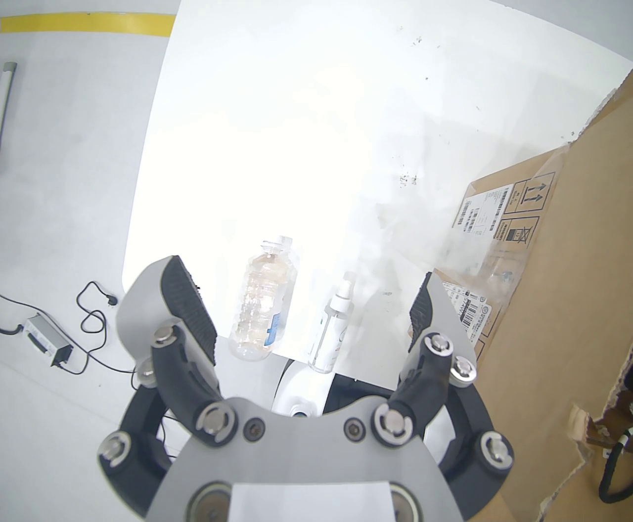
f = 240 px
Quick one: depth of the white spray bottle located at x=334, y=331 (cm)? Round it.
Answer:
33 cm
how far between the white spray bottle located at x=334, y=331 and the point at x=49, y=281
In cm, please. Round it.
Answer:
153 cm
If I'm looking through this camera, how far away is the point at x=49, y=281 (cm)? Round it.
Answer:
109 cm
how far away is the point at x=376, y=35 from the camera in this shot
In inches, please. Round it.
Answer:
12 in
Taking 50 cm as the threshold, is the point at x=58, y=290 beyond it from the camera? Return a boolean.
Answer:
true
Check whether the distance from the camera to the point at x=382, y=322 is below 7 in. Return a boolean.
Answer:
false
